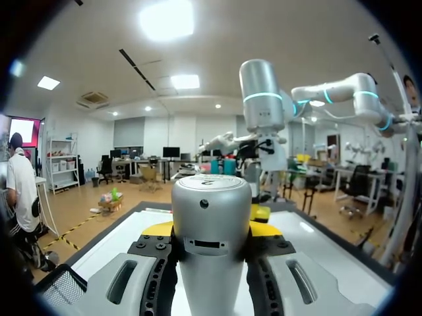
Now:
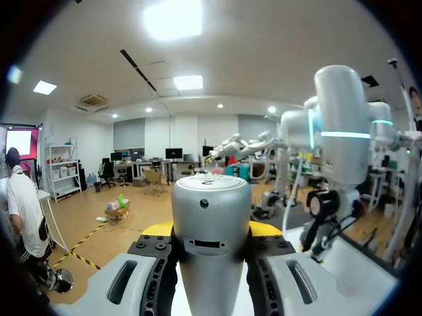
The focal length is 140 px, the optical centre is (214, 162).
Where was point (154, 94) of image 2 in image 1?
[153, 93]
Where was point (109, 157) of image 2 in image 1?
[108, 154]
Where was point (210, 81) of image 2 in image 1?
[205, 80]
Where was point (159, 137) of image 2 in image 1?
[158, 136]
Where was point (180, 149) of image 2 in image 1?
[178, 148]
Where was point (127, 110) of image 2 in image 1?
[127, 108]
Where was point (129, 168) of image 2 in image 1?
[127, 165]
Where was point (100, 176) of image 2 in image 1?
[98, 171]
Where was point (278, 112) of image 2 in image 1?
hidden
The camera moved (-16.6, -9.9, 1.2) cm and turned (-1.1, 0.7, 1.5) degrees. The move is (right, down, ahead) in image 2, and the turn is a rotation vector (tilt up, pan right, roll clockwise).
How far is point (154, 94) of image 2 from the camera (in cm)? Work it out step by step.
In image 1: (153, 93)
Lens distortion: too large to triangulate
Depth by eye ~ 314.0 cm
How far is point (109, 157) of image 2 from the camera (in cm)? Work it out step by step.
In image 1: (108, 154)
Lens distortion: too large to triangulate
Depth by eye ~ 457.2 cm
